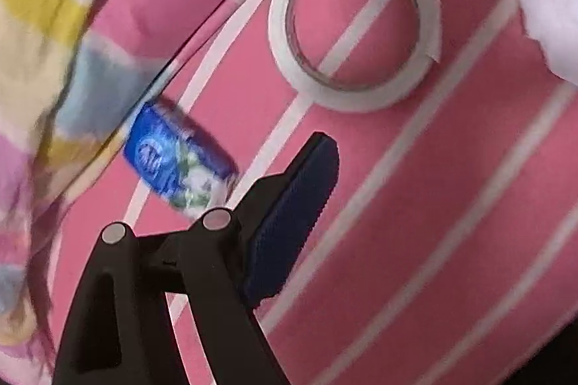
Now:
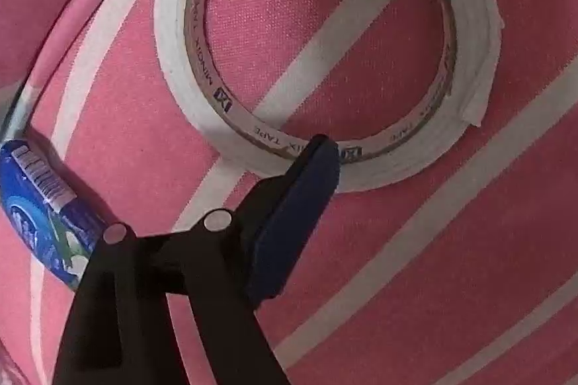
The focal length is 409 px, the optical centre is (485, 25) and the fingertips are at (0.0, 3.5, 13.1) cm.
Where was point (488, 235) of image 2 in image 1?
[451, 130]
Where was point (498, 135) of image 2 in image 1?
[449, 68]
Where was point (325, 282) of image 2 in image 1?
[353, 175]
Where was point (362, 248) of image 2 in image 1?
[376, 147]
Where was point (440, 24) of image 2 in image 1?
[413, 12]
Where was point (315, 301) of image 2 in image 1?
[345, 195]
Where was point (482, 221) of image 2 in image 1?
[446, 122]
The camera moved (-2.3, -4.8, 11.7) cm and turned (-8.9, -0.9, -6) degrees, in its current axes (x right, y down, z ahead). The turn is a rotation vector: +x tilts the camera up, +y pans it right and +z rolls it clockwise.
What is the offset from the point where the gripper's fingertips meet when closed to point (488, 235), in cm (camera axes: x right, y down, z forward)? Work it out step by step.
Same point in image 1: (451, 130)
Lens distortion: too large to triangulate
Depth by eye ≈ 12.3 cm
Right of the camera ≈ 0.1 cm
Down from the camera ≈ 7.0 cm
Offset = (right, down, depth) − fingertips = (0.1, 7.0, 12.3) − (0.0, 3.5, 13.1) = (0.1, 3.5, -0.8) cm
Would closing now pinch that exact spot? no
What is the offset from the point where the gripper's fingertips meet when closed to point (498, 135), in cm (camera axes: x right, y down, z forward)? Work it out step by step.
Same point in image 1: (449, 68)
Lens distortion: small
With the camera's turn undone = (449, 68) rotated by (8.9, 0.9, 6) degrees = (455, 1)
Parallax in y = 1 − 135 = -134 px
Pixels from centre = 1 − 25 = -24 px
Depth = (focal length × move down − pixels from centre × move ahead) ÷ parallax = (409 × (-4.8) − (-24) × 11.7) ÷ (-134) = (-1963.2 − (-280.8)) ÷ (-134) = -1682.4 ÷ (-134) = 12.6 cm
Right of the camera = (x − centre x) × depth ÷ focal length = (498 − 485) × 12.6 ÷ 409 = 0.4 cm
Down from the camera = (y − centre y) × depth ÷ focal length = (135 − 25) × 12.6 ÷ 409 = 3.4 cm
Offset = (right, down, depth) − fingertips = (0.4, 3.4, 12.6) − (0.0, 3.5, 13.1) = (0.4, -0.1, -0.5) cm
Would closing now pinch that exact spot? yes
